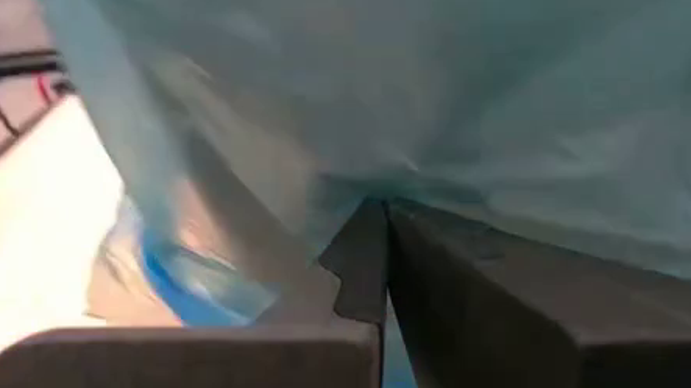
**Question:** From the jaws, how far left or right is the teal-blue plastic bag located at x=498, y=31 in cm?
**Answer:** 1.4 cm right

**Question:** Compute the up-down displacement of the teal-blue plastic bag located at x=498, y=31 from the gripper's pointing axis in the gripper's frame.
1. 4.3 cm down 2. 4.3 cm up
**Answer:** 2

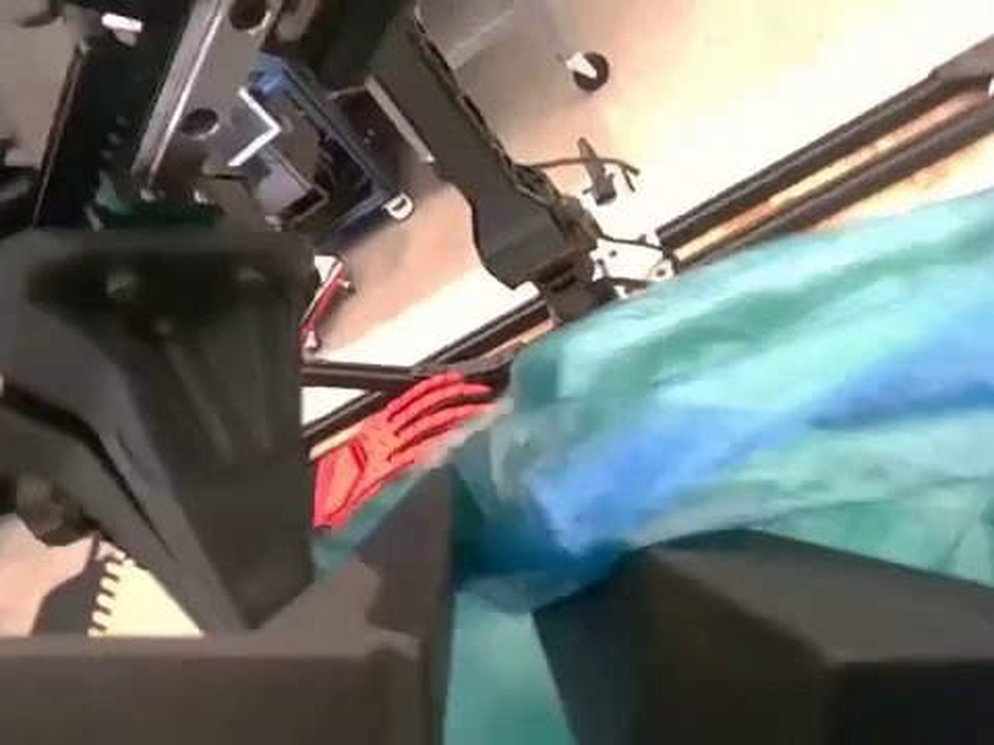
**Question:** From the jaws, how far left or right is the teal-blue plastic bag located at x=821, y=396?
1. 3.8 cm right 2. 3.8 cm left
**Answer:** 1

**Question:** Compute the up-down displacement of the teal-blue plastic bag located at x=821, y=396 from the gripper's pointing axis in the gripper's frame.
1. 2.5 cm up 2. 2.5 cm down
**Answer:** 1

